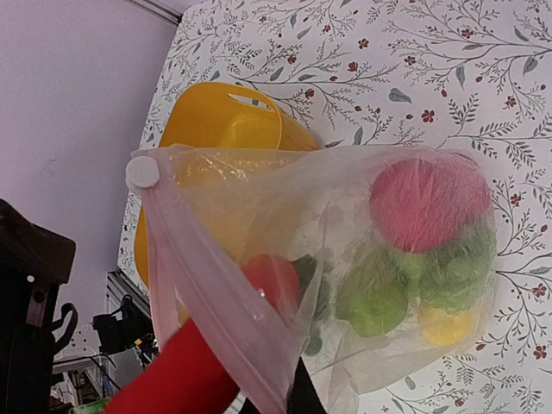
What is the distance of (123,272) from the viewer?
672mm

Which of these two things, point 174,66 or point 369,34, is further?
point 174,66

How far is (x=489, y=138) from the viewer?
267 millimetres

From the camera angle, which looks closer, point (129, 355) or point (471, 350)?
point (471, 350)

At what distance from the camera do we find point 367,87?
13.92 inches

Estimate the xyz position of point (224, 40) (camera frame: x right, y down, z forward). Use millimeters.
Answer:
(-105, -327, 514)

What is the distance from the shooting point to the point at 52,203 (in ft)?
1.820

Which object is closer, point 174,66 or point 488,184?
point 488,184

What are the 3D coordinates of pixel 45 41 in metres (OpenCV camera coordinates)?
(-0.503, -0.355, 0.429)

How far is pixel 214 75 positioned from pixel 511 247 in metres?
0.549

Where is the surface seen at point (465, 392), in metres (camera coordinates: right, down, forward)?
(0.226, 0.224, 0.254)

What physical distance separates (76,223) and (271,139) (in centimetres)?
54.9

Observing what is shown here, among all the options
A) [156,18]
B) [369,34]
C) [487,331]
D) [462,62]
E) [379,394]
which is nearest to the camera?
[487,331]

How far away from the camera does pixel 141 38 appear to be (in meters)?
0.614

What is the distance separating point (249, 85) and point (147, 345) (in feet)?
1.947

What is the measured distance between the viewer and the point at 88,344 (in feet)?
1.455

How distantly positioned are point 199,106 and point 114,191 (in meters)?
0.436

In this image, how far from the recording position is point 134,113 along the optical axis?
0.672m

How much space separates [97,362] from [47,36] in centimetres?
91.4

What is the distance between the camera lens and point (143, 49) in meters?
0.629

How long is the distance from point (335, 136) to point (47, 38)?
0.640 metres

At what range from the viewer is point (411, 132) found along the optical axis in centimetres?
32.1

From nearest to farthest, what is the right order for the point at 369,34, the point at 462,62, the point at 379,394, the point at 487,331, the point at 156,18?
the point at 487,331 → the point at 462,62 → the point at 379,394 → the point at 369,34 → the point at 156,18
